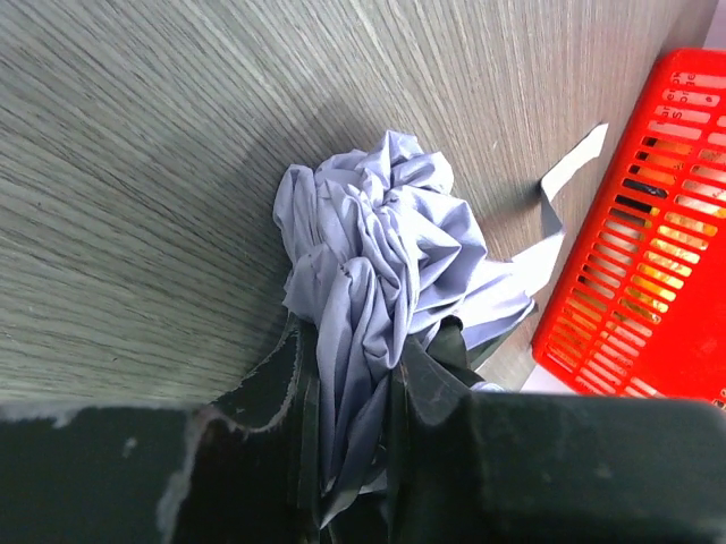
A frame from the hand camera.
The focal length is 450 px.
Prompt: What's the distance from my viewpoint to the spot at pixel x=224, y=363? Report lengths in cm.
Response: 15.3cm or so.

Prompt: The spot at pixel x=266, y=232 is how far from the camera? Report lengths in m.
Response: 0.141m or so.

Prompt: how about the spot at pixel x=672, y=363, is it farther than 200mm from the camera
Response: yes

